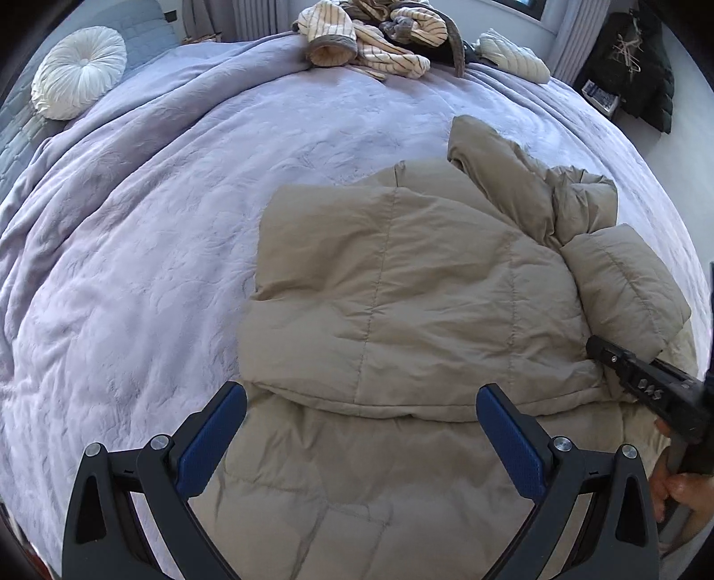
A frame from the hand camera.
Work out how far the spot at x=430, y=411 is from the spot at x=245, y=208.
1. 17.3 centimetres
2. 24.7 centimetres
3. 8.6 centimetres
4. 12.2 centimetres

2.

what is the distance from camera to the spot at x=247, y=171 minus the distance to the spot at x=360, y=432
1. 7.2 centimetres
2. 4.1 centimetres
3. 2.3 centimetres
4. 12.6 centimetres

4.

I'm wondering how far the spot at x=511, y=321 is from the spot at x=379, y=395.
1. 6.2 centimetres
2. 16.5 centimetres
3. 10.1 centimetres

3.

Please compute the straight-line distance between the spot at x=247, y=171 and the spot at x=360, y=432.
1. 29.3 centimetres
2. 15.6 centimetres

1.

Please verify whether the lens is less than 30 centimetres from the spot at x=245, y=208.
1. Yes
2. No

1.

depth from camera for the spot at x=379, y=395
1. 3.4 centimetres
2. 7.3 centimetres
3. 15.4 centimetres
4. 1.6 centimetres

3.

